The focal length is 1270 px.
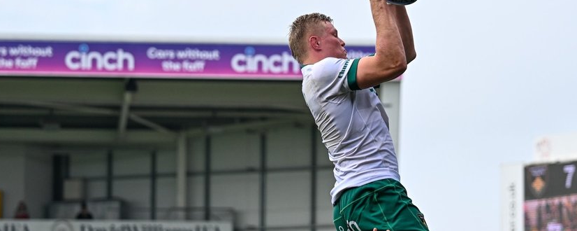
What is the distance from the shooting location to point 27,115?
34.3 meters

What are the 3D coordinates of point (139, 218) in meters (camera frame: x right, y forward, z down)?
(-4.32, 36.98, 2.97)

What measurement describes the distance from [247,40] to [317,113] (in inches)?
906

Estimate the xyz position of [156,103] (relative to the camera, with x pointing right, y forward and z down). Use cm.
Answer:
(-324, 3129, -28)

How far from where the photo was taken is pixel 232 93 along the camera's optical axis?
100ft

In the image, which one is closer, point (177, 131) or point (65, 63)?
point (65, 63)

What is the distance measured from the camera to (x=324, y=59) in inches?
211

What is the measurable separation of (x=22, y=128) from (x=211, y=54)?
8.96 m

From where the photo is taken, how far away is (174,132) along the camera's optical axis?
118 feet

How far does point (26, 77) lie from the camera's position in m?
28.7

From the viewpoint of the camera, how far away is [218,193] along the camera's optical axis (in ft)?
117

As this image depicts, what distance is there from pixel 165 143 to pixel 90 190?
261 centimetres

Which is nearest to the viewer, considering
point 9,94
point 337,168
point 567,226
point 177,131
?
point 337,168

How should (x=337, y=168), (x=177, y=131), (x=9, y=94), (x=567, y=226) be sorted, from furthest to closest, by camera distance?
(x=177, y=131) > (x=9, y=94) > (x=567, y=226) > (x=337, y=168)

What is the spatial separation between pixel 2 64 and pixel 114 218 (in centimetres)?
928

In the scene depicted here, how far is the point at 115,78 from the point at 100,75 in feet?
4.62

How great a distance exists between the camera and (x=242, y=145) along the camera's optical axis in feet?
117

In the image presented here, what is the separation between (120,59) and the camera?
28.5 metres

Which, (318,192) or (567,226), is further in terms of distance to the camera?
(318,192)

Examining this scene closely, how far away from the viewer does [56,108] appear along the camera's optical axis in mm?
33116

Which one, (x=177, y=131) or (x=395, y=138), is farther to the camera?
(x=177, y=131)

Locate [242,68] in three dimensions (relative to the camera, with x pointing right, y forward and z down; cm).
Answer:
(-103, 2826, -105)

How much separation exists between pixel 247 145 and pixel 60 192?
567 centimetres
